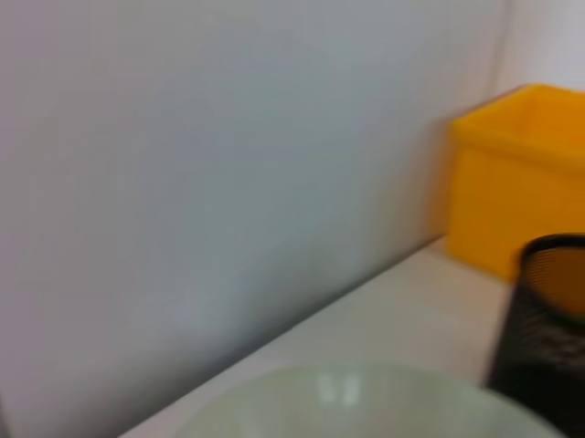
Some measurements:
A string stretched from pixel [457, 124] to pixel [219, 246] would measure 203 millimeters.
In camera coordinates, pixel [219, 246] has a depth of 327 millimeters.
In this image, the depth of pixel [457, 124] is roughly 410 millimeters.
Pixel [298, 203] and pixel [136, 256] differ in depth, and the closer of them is pixel [136, 256].
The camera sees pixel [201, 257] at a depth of 321 millimeters.
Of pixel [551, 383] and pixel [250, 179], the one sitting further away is pixel [250, 179].
